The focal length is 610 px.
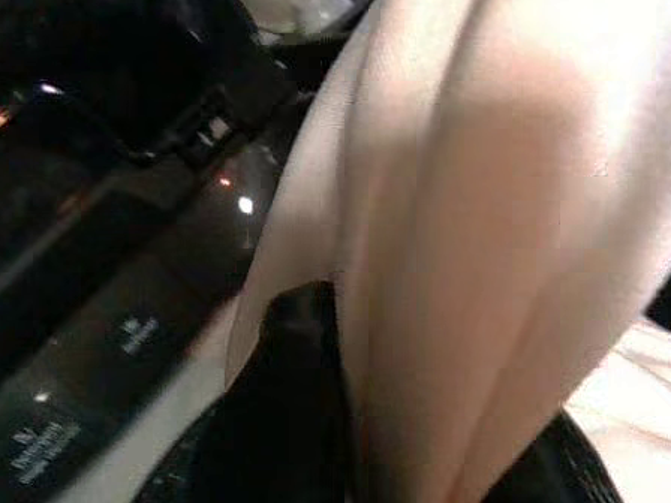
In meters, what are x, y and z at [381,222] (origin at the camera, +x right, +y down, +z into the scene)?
(0.005, -0.003, 0.070)

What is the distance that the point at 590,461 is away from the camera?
61mm

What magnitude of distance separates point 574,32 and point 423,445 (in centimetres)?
4.4

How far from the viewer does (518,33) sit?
6.1 centimetres

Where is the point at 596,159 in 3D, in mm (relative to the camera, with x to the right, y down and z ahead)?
(25, -9, 59)

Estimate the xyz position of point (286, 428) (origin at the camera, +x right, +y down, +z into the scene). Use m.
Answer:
(-0.005, 0.018, 0.060)

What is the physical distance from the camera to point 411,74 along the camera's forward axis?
2.80 inches

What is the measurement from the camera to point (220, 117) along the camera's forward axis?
36.9cm

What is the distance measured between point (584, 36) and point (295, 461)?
0.050 metres

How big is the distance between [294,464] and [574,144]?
0.134 ft

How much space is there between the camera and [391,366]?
66 millimetres

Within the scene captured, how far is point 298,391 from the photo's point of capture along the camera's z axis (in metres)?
0.062

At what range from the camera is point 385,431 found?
66 mm

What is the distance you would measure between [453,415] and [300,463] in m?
0.016

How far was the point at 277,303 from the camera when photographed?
0.075 m

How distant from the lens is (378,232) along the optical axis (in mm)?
70
